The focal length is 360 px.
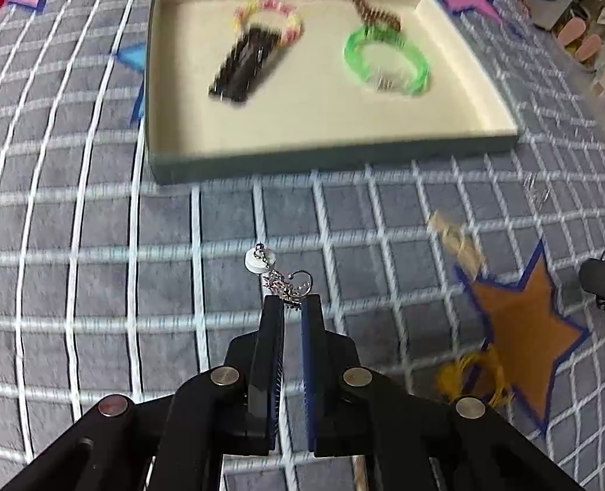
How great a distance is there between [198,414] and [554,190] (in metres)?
0.354

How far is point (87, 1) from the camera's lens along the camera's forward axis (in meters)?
0.261

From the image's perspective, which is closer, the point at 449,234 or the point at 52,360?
the point at 52,360

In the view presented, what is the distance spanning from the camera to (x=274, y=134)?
240 millimetres

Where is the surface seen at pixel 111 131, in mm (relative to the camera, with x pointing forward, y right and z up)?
(220, -135, 78)

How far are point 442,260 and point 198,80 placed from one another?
22.1cm

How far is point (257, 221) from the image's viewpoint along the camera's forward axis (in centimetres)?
21.9

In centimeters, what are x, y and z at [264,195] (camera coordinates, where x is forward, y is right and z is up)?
(22.5, -2.4, 3.1)

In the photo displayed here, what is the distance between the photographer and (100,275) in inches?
7.43

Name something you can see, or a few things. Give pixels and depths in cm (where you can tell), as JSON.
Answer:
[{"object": "checked table", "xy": [56, 280], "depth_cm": 18.1}, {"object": "small silver chain earring", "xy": [274, 275]}, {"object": "green bangle", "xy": [387, 63]}, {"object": "tray", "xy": [326, 158], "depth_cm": 22.3}]

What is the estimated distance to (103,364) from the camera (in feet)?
0.567

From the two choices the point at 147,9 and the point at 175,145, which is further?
the point at 147,9

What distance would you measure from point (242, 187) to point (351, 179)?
7.4cm

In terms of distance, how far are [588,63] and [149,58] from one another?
7.988ft

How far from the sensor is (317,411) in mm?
75

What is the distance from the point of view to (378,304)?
216 mm

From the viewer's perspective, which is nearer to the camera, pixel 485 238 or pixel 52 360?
pixel 52 360

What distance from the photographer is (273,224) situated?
0.220 metres
